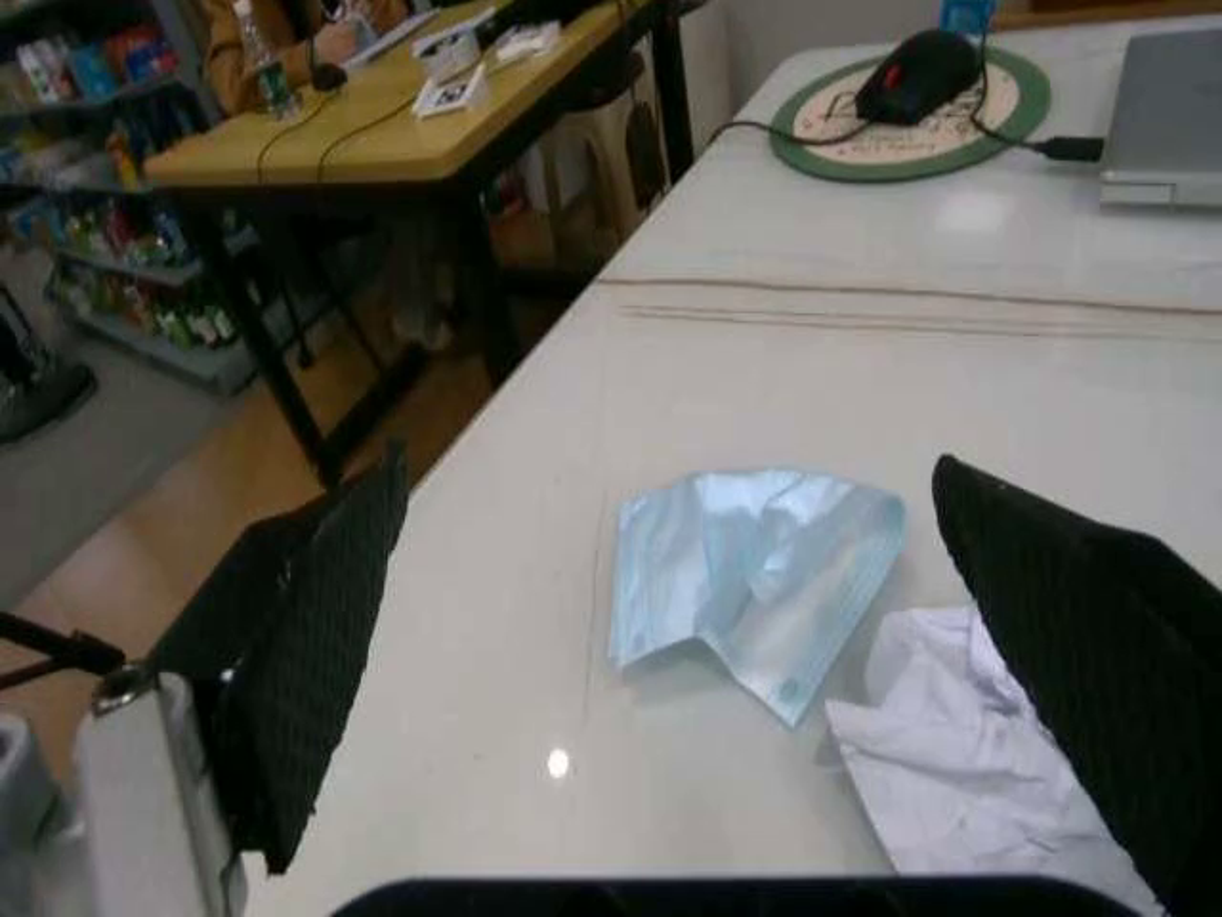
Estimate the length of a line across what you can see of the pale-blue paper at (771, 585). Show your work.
True size ≈ 11.7 cm
Edge pixels: (618, 532), (861, 616)
Size in the image = √((861 − 618)² + (616 − 532)²) = 257 px
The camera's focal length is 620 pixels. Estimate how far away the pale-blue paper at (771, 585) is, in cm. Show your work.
Distance from the camera = focal length × true size / size in the image = 620 × 11.7 / 257 = 28.2 cm
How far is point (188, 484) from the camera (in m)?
2.020
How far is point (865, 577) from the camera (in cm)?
27.1
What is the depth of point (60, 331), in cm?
312.5
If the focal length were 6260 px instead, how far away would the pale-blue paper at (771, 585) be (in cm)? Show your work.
Distance from the camera = focal length × true size / size in the image = 6260 × 11.7 / 257 = 285.0 cm
